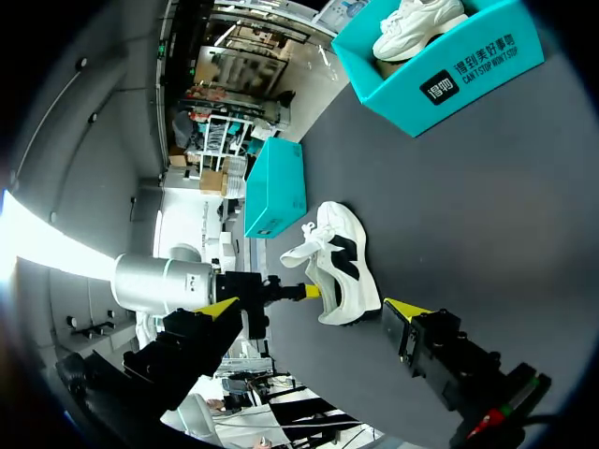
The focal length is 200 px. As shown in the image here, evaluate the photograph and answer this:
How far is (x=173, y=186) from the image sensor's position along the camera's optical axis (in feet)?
13.536

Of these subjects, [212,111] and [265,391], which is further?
[265,391]

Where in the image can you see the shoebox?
(449, 70)

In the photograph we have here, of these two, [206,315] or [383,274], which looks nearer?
[206,315]

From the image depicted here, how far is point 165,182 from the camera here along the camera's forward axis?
401.3 cm

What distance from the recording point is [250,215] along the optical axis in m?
0.929

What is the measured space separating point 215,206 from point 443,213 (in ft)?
16.807

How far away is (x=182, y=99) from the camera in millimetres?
2116

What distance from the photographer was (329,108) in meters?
0.567

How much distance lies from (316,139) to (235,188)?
2.489 meters

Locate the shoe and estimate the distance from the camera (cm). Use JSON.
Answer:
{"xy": [342, 267], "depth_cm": 37.4}

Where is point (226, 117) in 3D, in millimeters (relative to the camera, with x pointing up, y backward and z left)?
(1934, -2734, 1463)

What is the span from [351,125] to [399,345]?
1.726ft

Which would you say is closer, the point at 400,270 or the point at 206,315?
the point at 206,315

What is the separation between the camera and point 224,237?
2566 millimetres

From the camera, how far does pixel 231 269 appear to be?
81.00 inches

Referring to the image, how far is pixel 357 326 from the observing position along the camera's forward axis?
1.351 feet

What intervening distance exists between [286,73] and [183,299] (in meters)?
5.189

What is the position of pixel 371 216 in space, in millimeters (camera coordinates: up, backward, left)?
(30, -409, -126)
